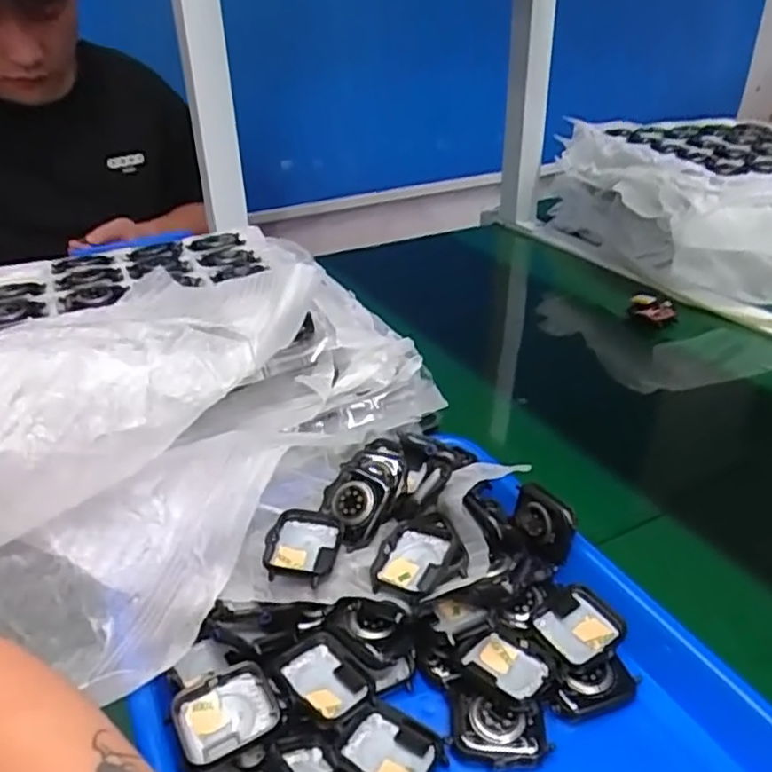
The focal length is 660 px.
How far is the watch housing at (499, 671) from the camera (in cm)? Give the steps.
Edge pixels: (470, 647), (539, 691)
Actual span: about 4.0 cm
Apparent span = sqrt((539 - 470)^2 + (691 - 647)^2) = 82 px
Depth = focal length * actual span / apparent span = 660 * 4.0 / 82 = 32.2 cm
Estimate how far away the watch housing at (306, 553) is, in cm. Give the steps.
Edge pixels: (264, 545), (340, 545)
Actual span: about 4.1 cm
Apparent span = 340 - 264 = 76 px
Depth = focal length * actual span / apparent span = 660 * 4.1 / 76 = 35.6 cm
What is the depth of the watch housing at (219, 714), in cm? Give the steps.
Edge pixels: (177, 736), (274, 693)
Actual span: about 4.8 cm
Apparent span = sqrt((274 - 177)^2 + (736 - 693)^2) = 106 px
Depth = focal length * actual span / apparent span = 660 * 4.8 / 106 = 29.9 cm
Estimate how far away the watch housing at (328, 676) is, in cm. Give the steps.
Edge pixels: (294, 646), (350, 715)
Actual span: about 4.2 cm
Apparent span = sqrt((350 - 294)^2 + (715 - 646)^2) = 89 px
Depth = focal length * actual span / apparent span = 660 * 4.2 / 89 = 31.1 cm
